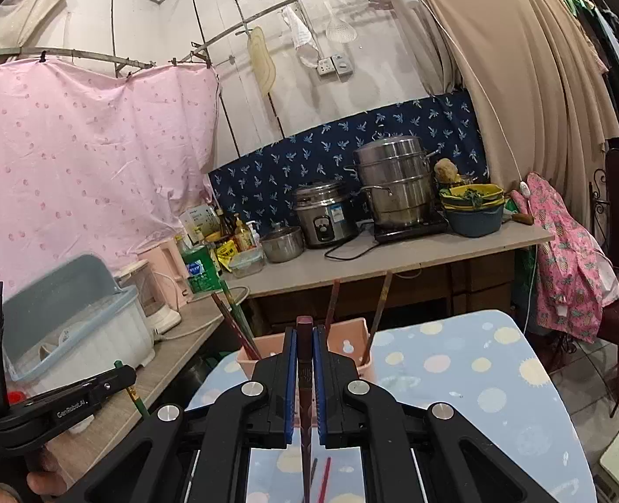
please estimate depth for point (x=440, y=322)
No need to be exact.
20 inches

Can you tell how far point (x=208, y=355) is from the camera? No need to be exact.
32 inches

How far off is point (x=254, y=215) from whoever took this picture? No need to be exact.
59 inches

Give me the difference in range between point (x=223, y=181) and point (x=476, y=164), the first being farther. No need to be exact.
17 inches

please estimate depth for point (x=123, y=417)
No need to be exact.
14 inches

